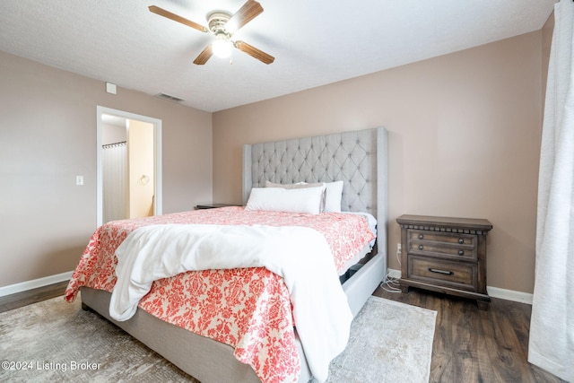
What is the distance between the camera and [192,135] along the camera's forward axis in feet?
14.3

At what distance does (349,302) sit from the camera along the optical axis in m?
1.77

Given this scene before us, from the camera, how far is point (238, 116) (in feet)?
14.0

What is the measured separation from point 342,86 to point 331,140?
724 mm

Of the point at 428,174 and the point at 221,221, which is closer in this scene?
the point at 221,221

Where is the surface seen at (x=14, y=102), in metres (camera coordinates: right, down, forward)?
(-2.82, -0.92, 2.59)

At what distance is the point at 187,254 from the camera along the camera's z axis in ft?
4.42

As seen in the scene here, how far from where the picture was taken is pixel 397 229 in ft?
9.38

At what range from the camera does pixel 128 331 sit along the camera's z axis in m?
1.70

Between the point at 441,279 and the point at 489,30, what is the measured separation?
2240 millimetres

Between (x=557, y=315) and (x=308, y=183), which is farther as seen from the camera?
(x=308, y=183)

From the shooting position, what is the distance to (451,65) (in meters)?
2.56

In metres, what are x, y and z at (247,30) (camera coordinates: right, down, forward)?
(-0.35, -1.40, 2.17)

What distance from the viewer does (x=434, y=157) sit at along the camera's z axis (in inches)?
104

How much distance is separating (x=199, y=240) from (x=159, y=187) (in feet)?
9.65

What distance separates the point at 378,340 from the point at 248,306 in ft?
3.63

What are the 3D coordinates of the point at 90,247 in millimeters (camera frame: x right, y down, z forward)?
(-1586, 448, 2014)

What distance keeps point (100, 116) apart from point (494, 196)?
179 inches

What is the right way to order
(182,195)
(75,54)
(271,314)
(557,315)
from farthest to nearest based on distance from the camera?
(182,195)
(75,54)
(557,315)
(271,314)

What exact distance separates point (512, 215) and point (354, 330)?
1823 millimetres

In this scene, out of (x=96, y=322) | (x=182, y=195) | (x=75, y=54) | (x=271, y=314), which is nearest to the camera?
(x=271, y=314)

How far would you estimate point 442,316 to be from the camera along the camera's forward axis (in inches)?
79.7
